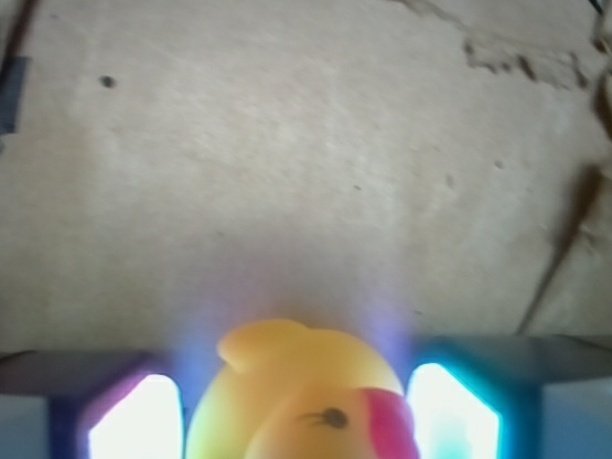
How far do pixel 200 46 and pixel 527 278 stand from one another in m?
0.064

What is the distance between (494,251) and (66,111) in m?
0.071

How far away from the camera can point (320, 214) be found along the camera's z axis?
5.7 cm

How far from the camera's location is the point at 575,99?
60 mm

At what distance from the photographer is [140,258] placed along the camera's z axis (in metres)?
0.053

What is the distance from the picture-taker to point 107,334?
53 millimetres

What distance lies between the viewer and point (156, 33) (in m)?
0.053

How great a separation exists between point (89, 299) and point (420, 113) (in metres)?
0.059

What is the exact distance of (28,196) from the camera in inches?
2.00

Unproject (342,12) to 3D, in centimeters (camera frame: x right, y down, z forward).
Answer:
(0.6, -3.3, 5.7)

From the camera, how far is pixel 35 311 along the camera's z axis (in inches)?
2.01

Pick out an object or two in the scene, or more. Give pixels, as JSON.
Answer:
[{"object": "yellow duck", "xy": [292, 407]}]

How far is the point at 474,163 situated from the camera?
0.192ft

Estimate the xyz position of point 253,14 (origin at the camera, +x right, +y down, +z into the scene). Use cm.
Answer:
(-0.8, -3.3, 5.5)

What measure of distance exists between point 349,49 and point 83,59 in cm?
4.1
